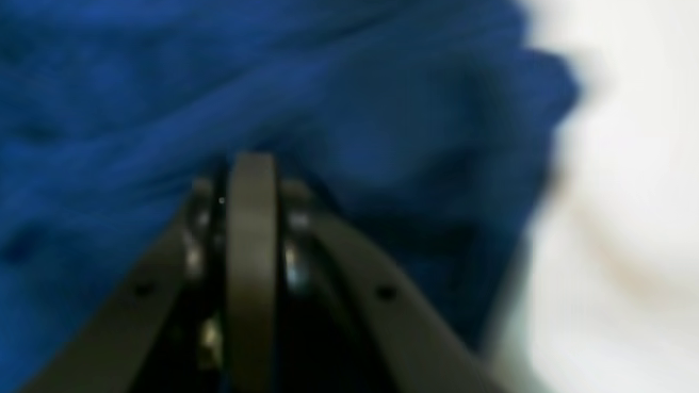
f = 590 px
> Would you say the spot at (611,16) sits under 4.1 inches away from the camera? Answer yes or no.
no
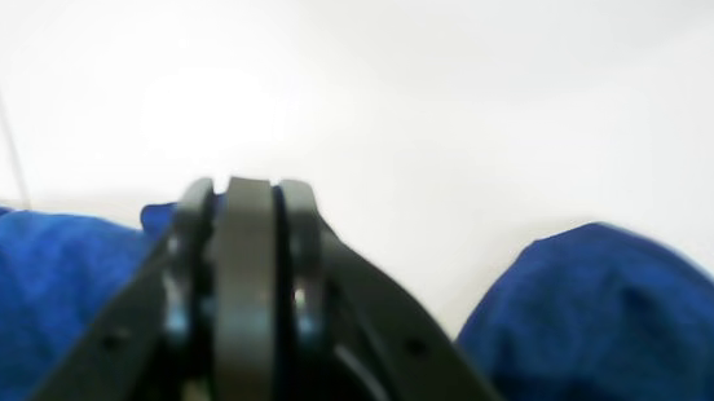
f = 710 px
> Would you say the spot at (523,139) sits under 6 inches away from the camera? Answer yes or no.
no
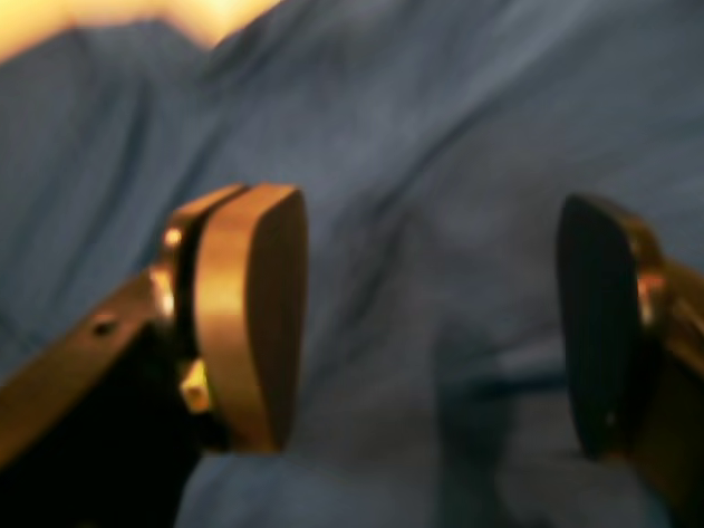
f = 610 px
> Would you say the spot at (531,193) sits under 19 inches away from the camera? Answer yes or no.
yes
